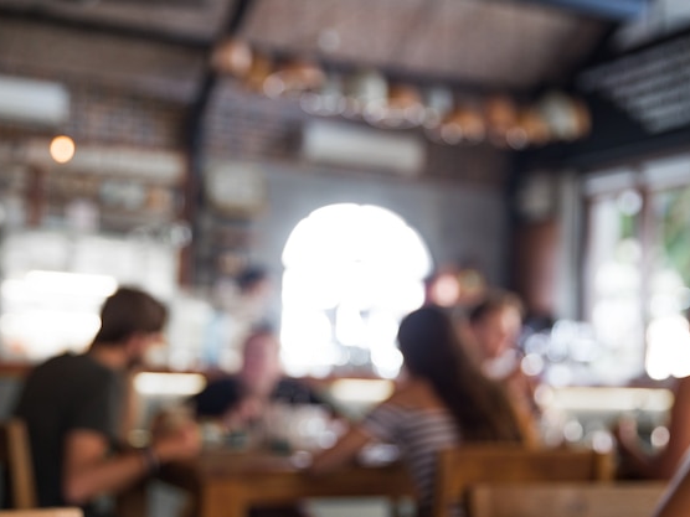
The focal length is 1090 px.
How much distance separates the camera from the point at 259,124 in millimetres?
9451

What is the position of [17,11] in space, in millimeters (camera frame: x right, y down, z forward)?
(-2509, -1895, 8353)

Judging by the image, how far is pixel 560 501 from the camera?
5.64 feet

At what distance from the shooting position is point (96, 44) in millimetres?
8717

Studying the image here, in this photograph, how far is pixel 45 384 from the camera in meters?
2.90

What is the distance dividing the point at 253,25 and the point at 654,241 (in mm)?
3724

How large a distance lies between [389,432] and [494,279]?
288 inches

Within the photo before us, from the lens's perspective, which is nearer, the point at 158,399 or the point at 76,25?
the point at 158,399

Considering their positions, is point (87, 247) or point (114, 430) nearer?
point (114, 430)

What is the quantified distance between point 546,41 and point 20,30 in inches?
176

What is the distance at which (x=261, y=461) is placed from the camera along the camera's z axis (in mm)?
3162

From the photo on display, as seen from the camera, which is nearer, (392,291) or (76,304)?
(76,304)

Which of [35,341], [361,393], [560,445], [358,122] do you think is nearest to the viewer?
[560,445]

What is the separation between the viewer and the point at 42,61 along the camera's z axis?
8696mm

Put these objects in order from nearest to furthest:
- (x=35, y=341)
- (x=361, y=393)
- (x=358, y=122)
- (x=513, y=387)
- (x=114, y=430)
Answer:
(x=114, y=430) → (x=513, y=387) → (x=361, y=393) → (x=35, y=341) → (x=358, y=122)

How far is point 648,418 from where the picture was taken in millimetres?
6839

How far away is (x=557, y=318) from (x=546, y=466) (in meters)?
7.21

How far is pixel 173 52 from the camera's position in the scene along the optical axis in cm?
889

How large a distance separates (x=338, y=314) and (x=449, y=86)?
230 centimetres

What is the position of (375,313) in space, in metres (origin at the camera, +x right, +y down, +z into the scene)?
(0.28, 0.50, 9.92)

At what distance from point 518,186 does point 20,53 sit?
4.66m

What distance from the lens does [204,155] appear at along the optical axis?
915cm

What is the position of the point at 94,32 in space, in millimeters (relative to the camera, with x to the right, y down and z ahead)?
(-1991, -1798, 8662)
